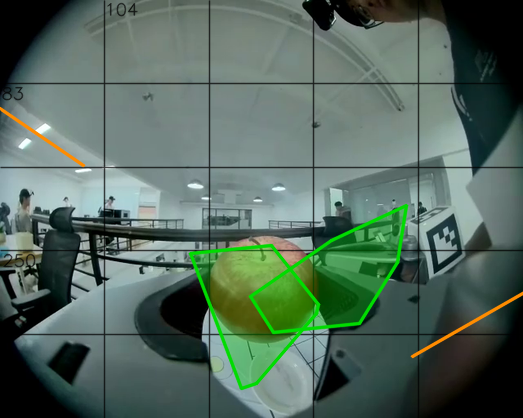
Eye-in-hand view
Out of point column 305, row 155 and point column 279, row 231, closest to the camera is point column 279, row 231.
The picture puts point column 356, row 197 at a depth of 14.9 ft.
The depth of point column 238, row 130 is 10.0 ft.
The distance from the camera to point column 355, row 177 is 9.7 ft.
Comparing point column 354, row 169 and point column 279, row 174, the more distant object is point column 279, row 174.
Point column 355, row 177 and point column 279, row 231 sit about 11.1 ft from each other.
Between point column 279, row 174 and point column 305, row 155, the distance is 5.3 ft.
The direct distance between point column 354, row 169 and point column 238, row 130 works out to 11.3 ft.
